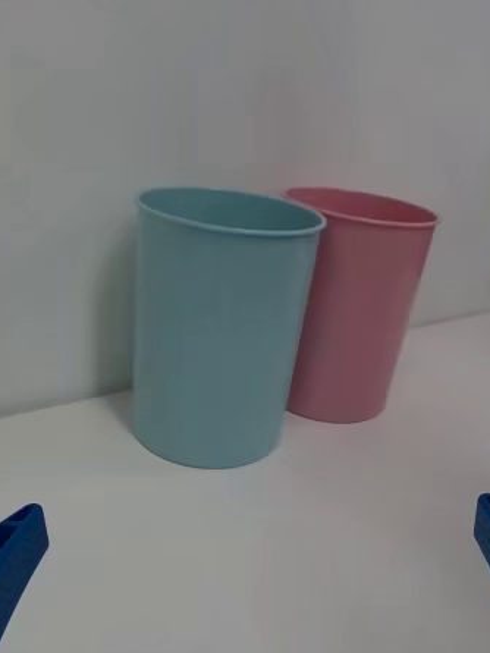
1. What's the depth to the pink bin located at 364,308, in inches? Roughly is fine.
Estimated at 22 in.
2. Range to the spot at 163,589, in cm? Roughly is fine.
I'd estimate 37 cm.
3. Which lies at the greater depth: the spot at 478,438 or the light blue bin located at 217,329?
The spot at 478,438 is deeper.
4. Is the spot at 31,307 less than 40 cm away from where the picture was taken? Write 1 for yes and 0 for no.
0
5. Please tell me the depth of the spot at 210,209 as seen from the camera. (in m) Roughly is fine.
I'd say 0.57 m.
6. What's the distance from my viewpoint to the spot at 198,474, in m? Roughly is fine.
The depth is 0.50 m.
